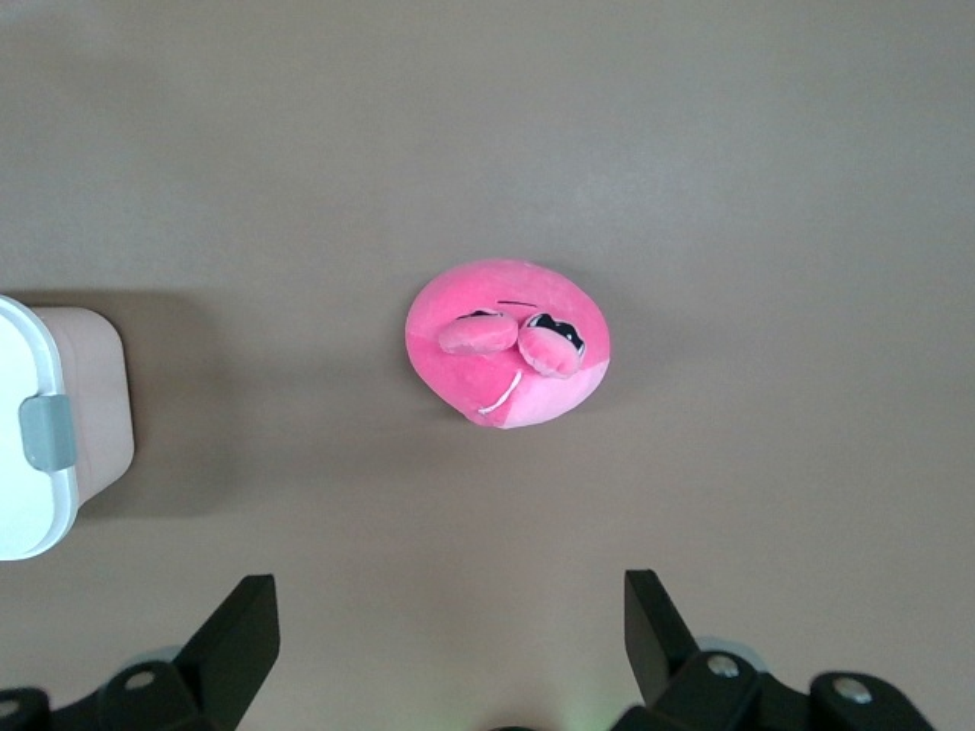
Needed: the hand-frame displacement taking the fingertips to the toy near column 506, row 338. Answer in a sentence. Go 1.0 inches to the right, 1.9 inches up and 11.4 inches forward.
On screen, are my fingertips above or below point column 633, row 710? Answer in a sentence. In the camera image, the fingertips are above point column 633, row 710.
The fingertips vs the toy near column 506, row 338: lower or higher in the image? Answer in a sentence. The fingertips are lower in the image.
